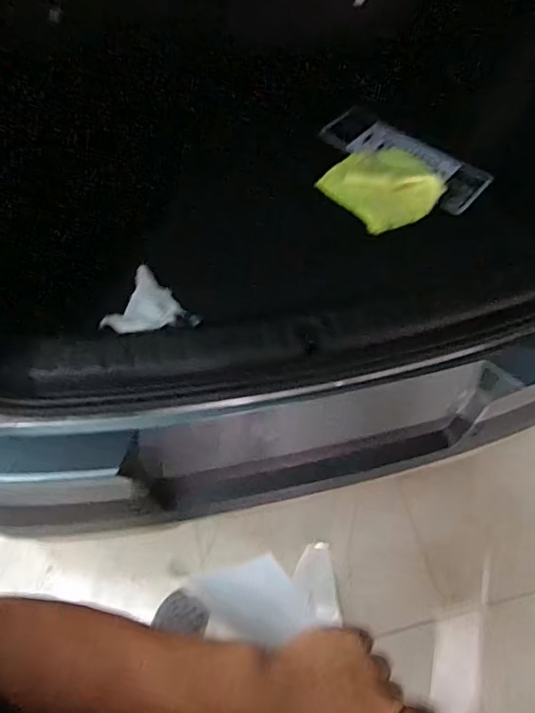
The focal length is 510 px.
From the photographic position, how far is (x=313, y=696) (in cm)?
32.1

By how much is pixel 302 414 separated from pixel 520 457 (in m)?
0.683

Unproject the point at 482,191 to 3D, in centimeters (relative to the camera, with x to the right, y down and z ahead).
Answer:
(46.1, -35.4, 108.4)

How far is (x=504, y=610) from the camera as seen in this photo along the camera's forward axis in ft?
4.354

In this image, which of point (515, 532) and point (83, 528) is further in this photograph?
point (515, 532)

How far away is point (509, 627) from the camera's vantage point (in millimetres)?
1303

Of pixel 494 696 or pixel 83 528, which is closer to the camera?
pixel 83 528

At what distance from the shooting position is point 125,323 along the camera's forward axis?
2.798 ft

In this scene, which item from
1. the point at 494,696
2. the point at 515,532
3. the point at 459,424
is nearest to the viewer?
the point at 459,424

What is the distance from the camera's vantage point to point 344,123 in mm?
1159

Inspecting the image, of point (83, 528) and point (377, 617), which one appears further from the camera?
point (377, 617)

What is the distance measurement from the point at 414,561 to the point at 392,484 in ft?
0.699

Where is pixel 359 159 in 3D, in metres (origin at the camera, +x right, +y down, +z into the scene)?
(0.191, -0.411, 1.051)

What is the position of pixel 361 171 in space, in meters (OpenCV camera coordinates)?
(0.192, -0.376, 1.029)

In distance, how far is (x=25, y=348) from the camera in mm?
835

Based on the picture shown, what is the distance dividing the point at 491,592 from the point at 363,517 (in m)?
0.422

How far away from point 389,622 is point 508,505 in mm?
494

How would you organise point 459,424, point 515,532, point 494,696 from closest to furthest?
point 459,424
point 494,696
point 515,532

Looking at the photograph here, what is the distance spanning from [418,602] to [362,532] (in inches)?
9.10

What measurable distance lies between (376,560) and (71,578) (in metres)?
0.804

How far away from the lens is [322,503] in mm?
1393

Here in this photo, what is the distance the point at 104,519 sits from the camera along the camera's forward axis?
37.84 inches

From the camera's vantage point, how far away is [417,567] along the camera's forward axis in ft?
4.503
